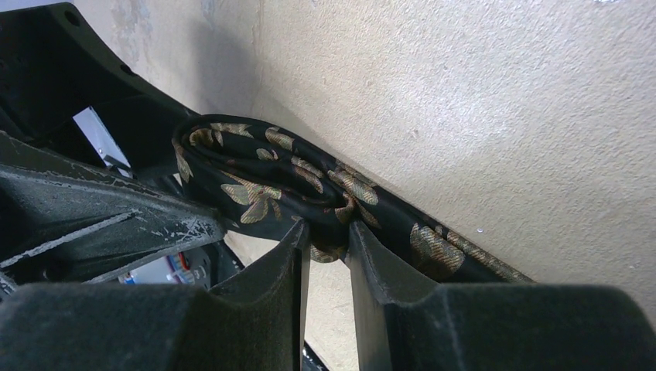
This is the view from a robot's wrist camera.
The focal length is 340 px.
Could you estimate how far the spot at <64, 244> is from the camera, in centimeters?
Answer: 13.6 cm
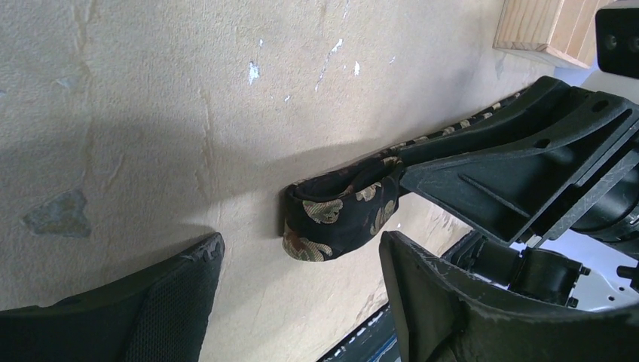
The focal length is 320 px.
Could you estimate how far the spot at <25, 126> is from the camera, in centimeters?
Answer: 8.8 cm
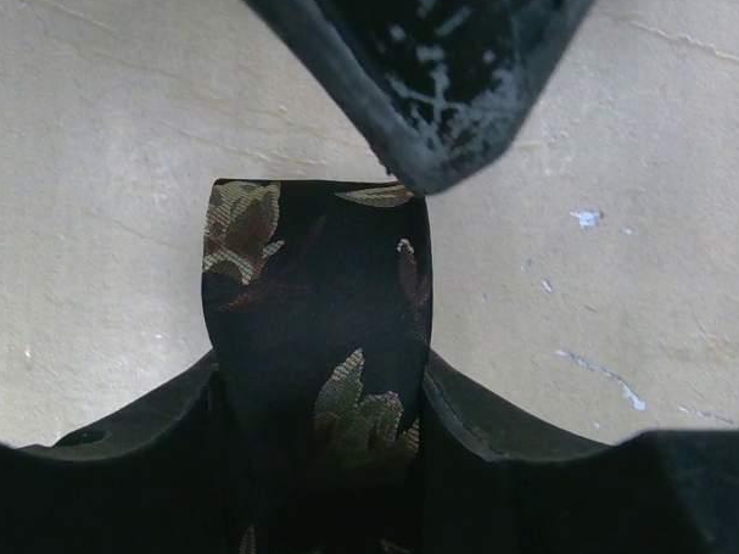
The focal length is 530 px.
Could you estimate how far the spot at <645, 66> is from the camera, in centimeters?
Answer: 16.0 cm
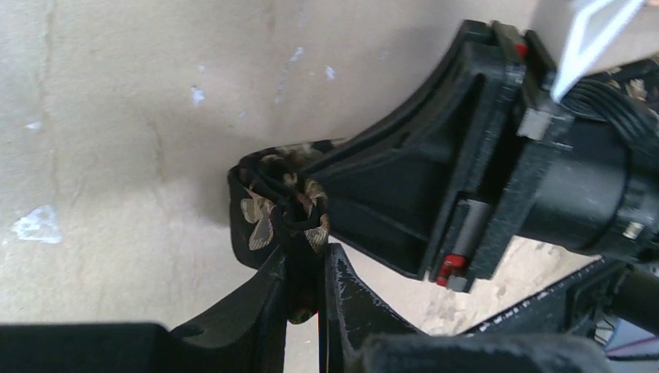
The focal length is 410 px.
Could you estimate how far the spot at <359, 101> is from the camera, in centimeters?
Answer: 23.1 cm
